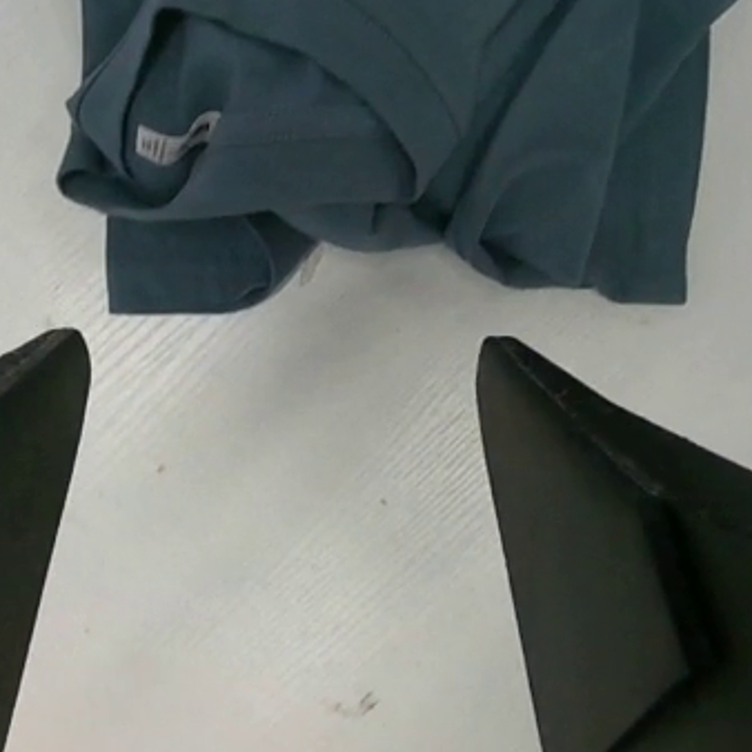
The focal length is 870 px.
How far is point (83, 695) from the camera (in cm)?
35.9
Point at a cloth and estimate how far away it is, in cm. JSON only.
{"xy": [419, 36], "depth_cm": 28.3}
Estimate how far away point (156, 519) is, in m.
0.358
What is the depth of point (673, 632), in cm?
6.8
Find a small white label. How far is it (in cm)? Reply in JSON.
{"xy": [156, 147], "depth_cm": 30.3}
